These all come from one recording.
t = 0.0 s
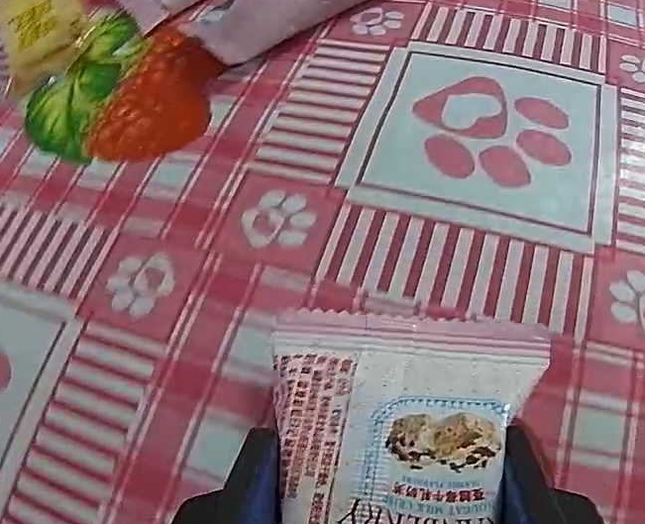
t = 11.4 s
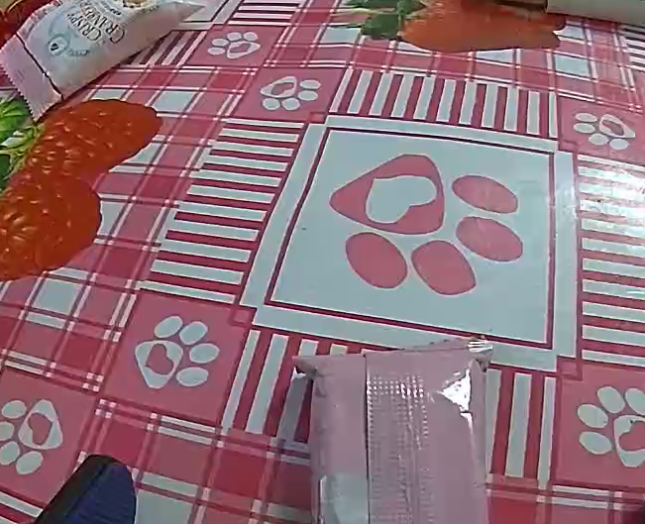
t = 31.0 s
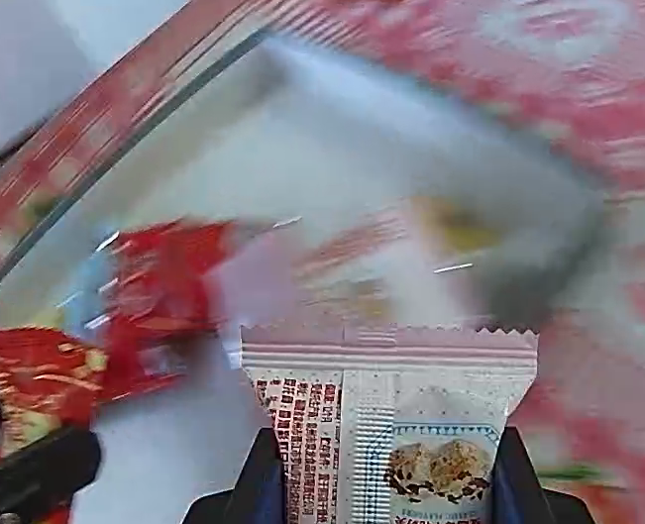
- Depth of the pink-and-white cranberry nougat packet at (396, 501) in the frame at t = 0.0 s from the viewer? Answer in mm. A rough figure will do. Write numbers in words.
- Ninety-seven millimetres
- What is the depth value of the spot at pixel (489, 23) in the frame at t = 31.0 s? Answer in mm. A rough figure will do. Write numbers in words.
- Three hundred three millimetres
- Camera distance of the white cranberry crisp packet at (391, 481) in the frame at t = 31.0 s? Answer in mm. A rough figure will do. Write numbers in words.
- One hundred seven millimetres
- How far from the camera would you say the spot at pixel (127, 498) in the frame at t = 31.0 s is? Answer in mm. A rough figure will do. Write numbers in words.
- Two hundred nineteen millimetres
